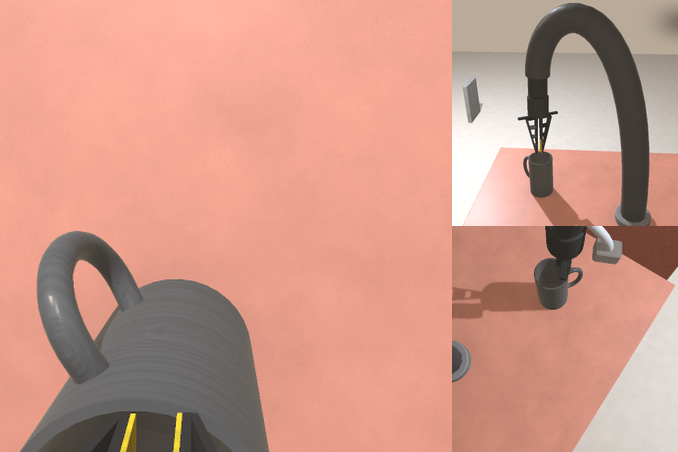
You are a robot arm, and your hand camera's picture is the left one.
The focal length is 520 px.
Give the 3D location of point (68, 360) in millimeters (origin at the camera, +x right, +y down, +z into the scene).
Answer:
(-40, 34, 131)

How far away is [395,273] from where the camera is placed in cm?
23.0

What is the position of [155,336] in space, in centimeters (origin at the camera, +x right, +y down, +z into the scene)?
(-2.2, 3.4, 15.7)

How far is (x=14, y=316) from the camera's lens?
0.231 metres

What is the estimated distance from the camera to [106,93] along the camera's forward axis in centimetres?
21.8

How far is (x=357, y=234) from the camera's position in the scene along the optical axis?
8.96 inches

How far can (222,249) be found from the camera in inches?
8.96

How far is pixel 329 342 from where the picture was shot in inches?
9.22

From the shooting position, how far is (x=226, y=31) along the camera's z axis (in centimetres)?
21.5

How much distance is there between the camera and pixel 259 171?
8.79 inches

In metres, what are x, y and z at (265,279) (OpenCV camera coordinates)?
(0.017, 0.024, 0.230)

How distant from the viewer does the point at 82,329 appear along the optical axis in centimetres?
13.3
